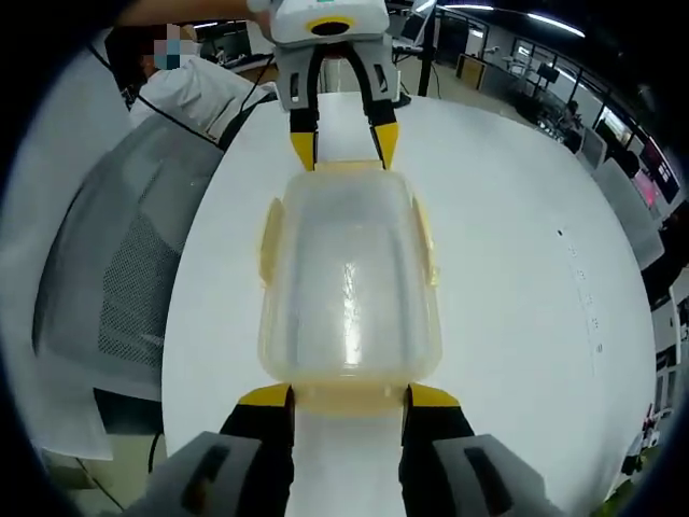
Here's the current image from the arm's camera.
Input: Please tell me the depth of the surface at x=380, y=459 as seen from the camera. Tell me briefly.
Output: It's about 14.9 centimetres away.
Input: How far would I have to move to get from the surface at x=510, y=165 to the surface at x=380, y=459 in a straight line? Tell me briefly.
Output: Roughly 52.3 centimetres in a straight line.
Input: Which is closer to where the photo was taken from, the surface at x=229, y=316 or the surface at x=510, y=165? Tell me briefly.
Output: Looks like the surface at x=229, y=316.
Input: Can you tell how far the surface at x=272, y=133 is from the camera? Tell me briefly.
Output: 36.7 centimetres or so.
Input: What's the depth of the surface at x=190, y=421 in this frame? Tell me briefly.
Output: Looks like 15.5 centimetres.
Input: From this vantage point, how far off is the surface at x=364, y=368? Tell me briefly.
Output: The depth is 16.8 centimetres.
